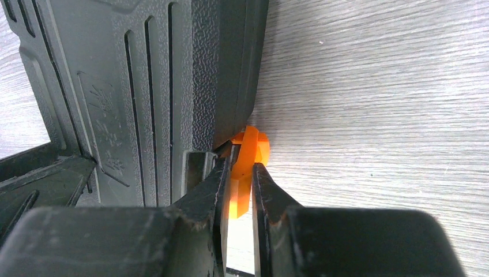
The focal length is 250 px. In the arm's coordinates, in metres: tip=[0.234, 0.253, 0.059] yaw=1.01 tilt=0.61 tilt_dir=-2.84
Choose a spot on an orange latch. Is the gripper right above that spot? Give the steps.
Orange latch: at (254, 154)
Going straight down, the gripper lands at: (269, 137)
Gap right in the picture ≈ 0.008 m, after correcting for the viewing angle (in raw pixels, the point is left of the landing spot)
Gap up in the picture ≈ 0.011 m, after correcting for the viewing angle (in raw pixels, the point is below the landing spot)
Picture right, in the arm's axes = (cos(yaw), sin(yaw)) = (cos(1.01), sin(1.01)) = (0.532, 0.847)
Picture up, in the arm's axes = (-sin(yaw), cos(yaw)) = (-0.847, 0.532)
Move = gap right · picture right + gap up · picture up = 0.008 · (0.532, 0.847) + 0.011 · (-0.847, 0.532) = (-0.005, 0.013) m
New position = tip + move = (0.234, 0.253) + (-0.005, 0.013) = (0.229, 0.266) m
Length of the move = √((-0.005)² + 0.013²) = 0.014 m
Lined up (within 0.02 m)? 0.014 < 0.02, so yes
